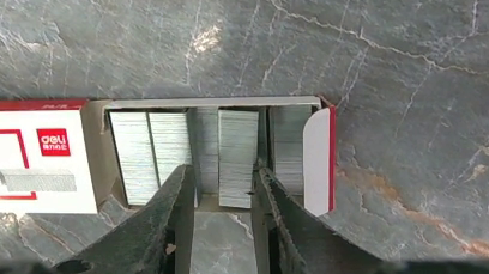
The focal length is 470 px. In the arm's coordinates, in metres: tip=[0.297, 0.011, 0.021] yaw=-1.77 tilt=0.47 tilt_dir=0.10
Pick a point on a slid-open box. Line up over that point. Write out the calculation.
Slid-open box: pixel (29, 156)
Going straight down, the gripper lands at: (224, 166)
Error right in the picture ~ -0.063 m
Error up in the picture ~ 0.004 m
Picture right, in the arm's axes = (cos(yaw), sin(yaw)) = (cos(-1.77), sin(-1.77)) = (-0.198, -0.980)
Picture up, in the arm's axes = (-sin(yaw), cos(yaw)) = (0.980, -0.198)
Move = error right * picture right + error up * picture up = -0.063 * (-0.198, -0.980) + 0.004 * (0.980, -0.198) = (0.016, 0.061) m
New position = tip + move = (0.297, 0.011) + (0.016, 0.061) = (0.313, 0.072) m
Length of the move = sqrt(0.016**2 + 0.061**2) = 0.063 m
Lined up before moving (within 0.02 m)? 0.063 >= 0.02, so no
